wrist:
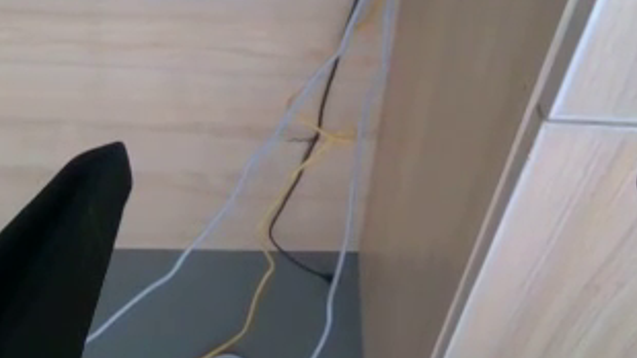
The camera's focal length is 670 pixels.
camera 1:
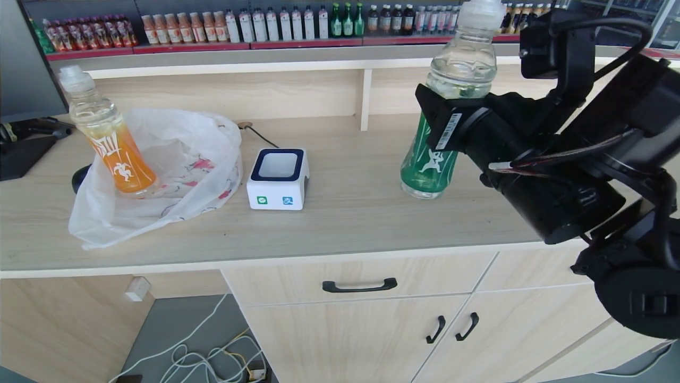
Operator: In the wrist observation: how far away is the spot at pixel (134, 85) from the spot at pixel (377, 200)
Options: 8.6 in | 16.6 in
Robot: 16.6 in
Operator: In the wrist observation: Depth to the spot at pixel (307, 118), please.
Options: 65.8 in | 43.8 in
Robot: 43.8 in
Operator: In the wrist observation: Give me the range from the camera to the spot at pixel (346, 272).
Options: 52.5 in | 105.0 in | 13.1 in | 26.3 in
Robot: 52.5 in
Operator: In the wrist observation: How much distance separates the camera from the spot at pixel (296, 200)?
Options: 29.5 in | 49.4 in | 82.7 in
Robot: 49.4 in
